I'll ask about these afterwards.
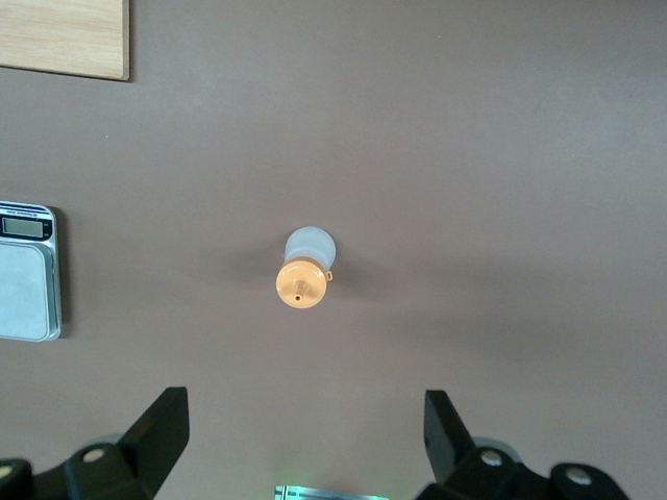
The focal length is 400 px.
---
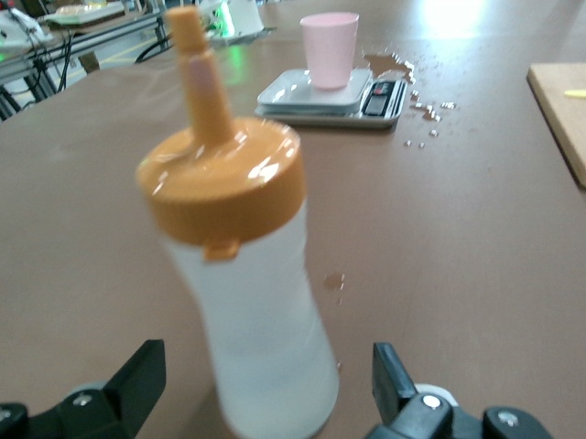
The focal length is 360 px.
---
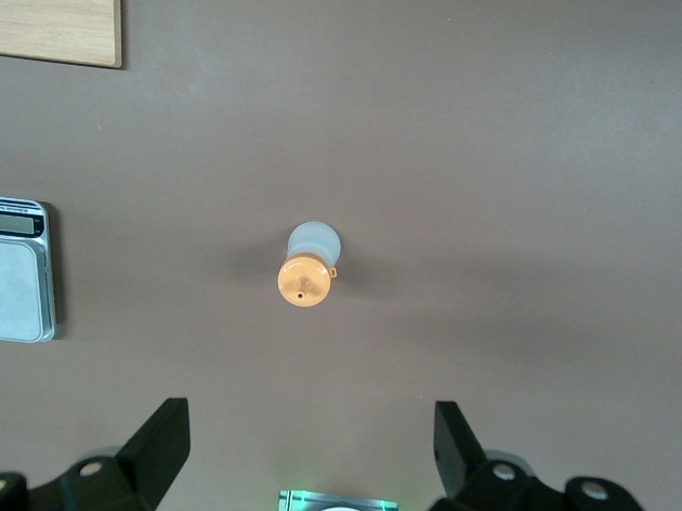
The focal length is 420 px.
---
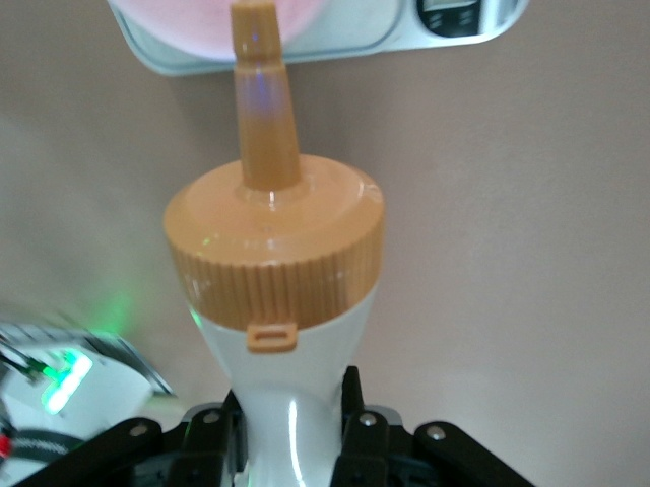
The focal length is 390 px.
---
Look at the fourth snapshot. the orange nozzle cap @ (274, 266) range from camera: 8.0 cm
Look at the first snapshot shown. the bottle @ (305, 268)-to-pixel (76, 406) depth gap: 23.1 cm
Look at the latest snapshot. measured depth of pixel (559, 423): 52.6 cm
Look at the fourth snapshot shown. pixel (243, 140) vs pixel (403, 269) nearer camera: pixel (243, 140)
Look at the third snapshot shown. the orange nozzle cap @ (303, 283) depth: 41.3 cm
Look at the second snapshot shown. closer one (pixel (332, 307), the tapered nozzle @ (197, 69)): the tapered nozzle @ (197, 69)
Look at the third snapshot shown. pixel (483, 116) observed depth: 52.5 cm
